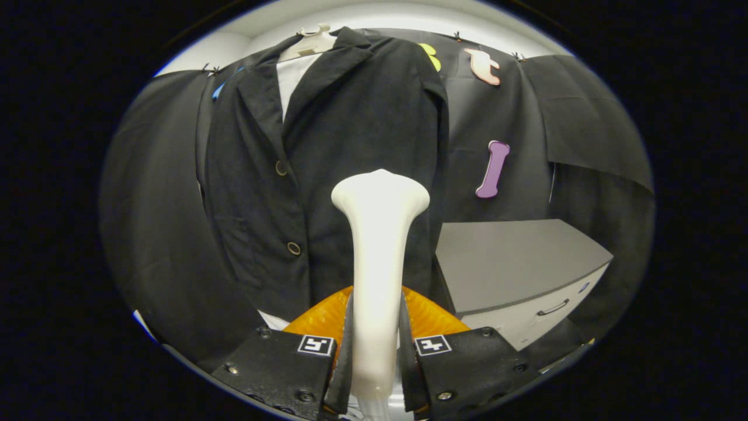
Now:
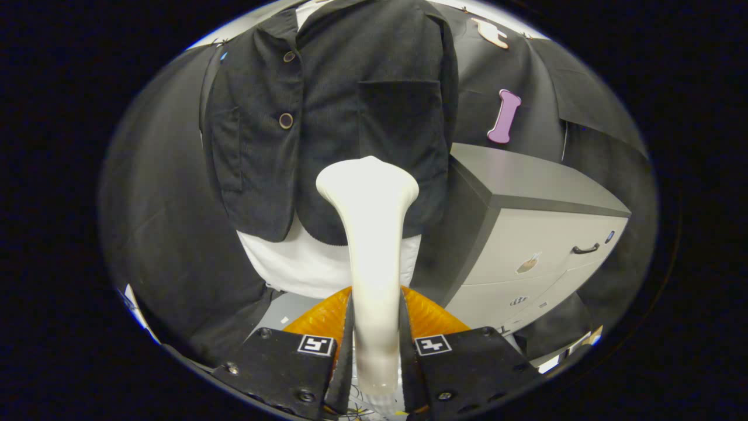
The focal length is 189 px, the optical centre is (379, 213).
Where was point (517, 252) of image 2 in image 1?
hidden
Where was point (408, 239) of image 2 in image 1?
hidden
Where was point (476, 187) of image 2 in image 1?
[451, 299]
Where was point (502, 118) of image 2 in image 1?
[490, 172]
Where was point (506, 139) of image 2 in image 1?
[494, 192]
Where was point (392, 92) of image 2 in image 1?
hidden
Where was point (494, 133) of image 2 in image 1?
[482, 189]
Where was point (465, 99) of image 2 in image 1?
[455, 159]
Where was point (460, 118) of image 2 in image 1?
[449, 179]
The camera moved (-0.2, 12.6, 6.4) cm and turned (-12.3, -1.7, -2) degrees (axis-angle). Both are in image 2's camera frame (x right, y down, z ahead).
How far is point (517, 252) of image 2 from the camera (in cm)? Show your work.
Match in image 1: hidden, so can't triangulate
Estimated depth ≈ 19.2 cm
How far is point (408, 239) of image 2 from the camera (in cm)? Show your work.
Match in image 1: hidden, so can't triangulate
Estimated depth ≈ 27.4 cm
